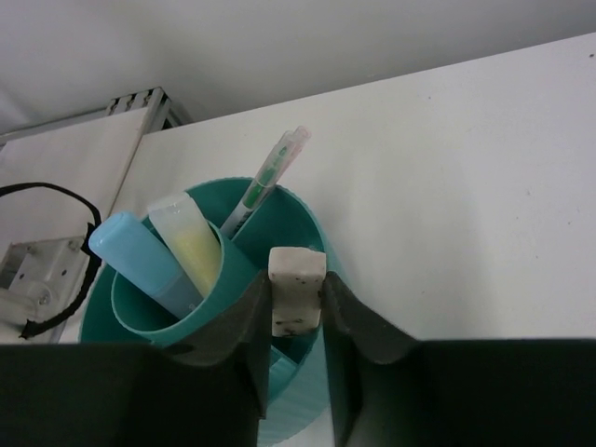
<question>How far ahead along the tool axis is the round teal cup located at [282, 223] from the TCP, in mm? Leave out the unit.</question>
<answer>63</answer>
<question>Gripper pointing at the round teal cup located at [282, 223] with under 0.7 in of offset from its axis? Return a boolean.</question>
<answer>False</answer>
